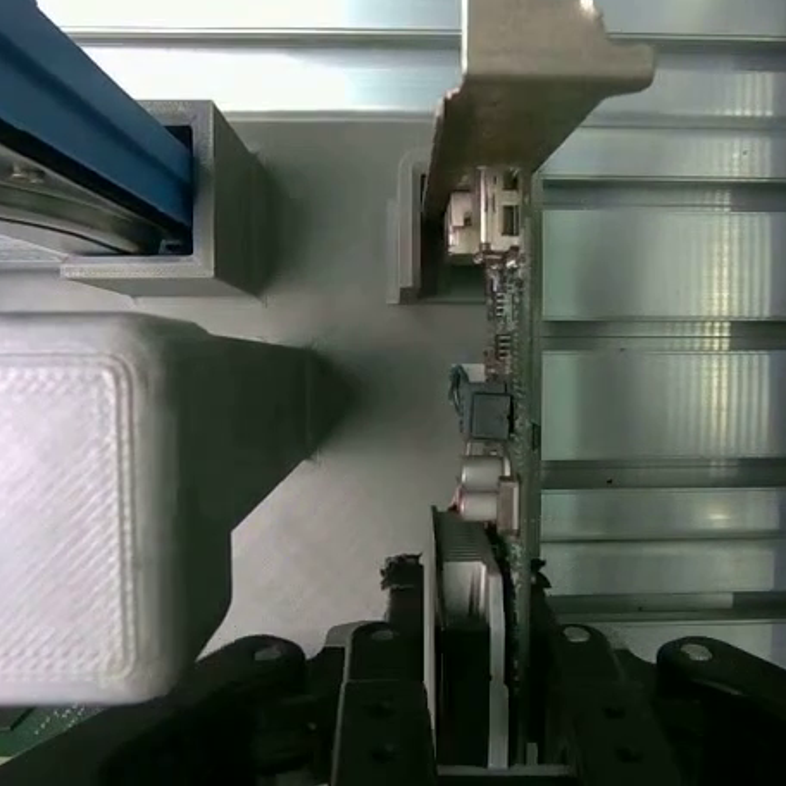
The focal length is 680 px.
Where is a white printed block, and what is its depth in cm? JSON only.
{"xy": [33, 500], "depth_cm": 4.6}
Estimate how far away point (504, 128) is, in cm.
8.9
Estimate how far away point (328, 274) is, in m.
0.186
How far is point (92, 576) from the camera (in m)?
0.046
